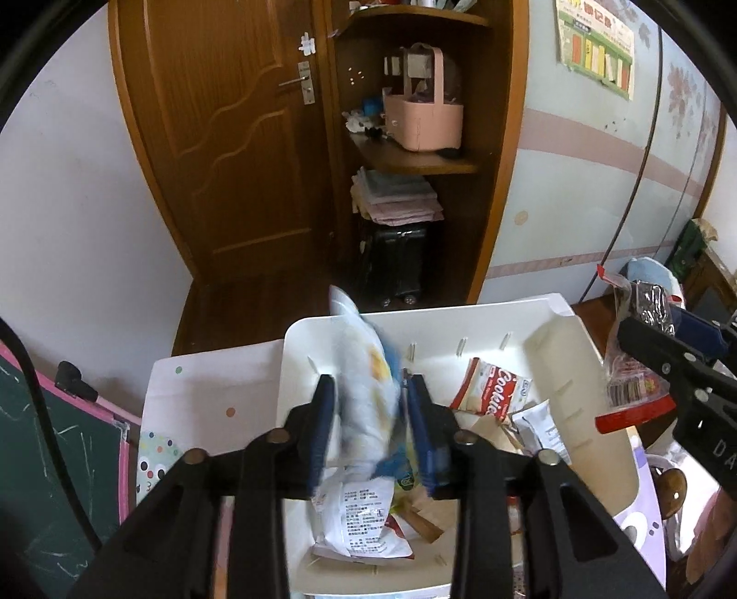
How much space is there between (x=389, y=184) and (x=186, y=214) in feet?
3.20

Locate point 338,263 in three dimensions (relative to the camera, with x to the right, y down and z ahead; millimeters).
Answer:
(-148, -260, 1476)

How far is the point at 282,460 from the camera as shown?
72 mm

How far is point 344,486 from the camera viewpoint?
199 millimetres

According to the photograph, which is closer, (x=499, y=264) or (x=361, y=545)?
(x=361, y=545)

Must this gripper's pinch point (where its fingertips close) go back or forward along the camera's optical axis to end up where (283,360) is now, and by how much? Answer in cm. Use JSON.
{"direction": "forward", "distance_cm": 11.3}

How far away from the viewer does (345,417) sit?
3.74 inches

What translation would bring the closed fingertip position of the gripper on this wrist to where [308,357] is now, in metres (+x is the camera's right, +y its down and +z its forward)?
(-0.062, 0.014, 0.171)

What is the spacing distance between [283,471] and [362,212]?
3.270 feet

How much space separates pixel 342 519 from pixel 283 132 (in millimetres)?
1245

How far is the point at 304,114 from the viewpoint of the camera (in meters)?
0.93

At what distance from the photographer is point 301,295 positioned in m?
1.34

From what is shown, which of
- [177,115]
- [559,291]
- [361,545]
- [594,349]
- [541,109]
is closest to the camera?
[361,545]

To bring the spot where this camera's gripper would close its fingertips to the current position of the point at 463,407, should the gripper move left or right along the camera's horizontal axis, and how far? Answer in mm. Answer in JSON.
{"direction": "right", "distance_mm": 106}

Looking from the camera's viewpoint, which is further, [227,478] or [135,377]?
[135,377]

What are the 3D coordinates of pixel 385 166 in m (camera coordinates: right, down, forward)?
(0.050, -0.376, 0.662)

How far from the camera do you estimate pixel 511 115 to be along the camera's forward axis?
47.3 centimetres

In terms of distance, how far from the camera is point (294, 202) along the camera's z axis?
1.23m

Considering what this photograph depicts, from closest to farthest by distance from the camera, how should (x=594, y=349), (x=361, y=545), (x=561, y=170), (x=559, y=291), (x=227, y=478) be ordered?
1. (x=227, y=478)
2. (x=361, y=545)
3. (x=594, y=349)
4. (x=561, y=170)
5. (x=559, y=291)

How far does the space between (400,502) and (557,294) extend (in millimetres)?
395

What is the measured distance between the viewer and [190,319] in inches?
49.29

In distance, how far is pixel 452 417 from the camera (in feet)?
0.29

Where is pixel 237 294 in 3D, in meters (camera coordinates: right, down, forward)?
(-0.669, -0.096, 1.365)

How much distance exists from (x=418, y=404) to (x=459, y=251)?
35.56 inches

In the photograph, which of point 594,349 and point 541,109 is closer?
point 594,349

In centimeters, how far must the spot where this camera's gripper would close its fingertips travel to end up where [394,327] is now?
16.0

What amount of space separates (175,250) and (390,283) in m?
1.11
